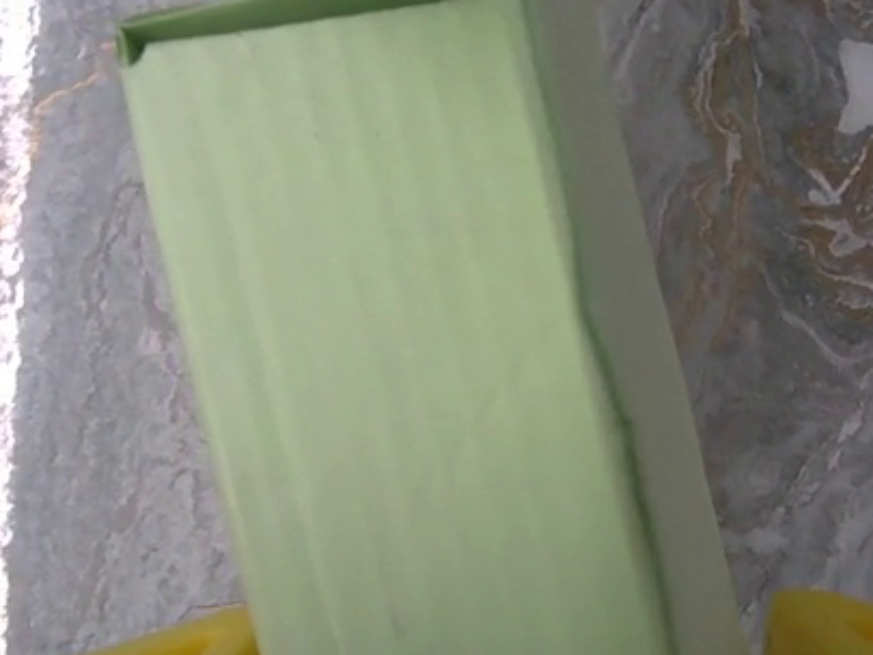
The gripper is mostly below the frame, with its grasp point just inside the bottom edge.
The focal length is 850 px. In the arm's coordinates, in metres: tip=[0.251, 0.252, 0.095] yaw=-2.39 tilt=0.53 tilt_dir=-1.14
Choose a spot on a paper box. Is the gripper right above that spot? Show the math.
Paper box: pixel (408, 425)
Going straight down, the gripper lands at: (527, 636)
Offset right in the image ≈ -0.014 m
Offset up in the image ≈ 0.025 m
Image right, in the arm's axes = (cos(yaw), sin(yaw)) = (cos(-2.39), sin(-2.39)) = (-0.731, -0.683)
Image up, in the arm's axes = (-sin(yaw), cos(yaw)) = (0.683, -0.731)
Move = offset right × image right + offset up × image up = -0.014 × (-0.731, -0.683) + 0.025 × (0.683, -0.731) = (0.027, -0.009) m
Target = tip + move = (0.251, 0.252) + (0.027, -0.009) = (0.278, 0.243) m
Distance to move = √(0.027² + (-0.009)²) = 0.028 m
Lined up (within 0.02 m)? 0.028 ≥ 0.02, so no
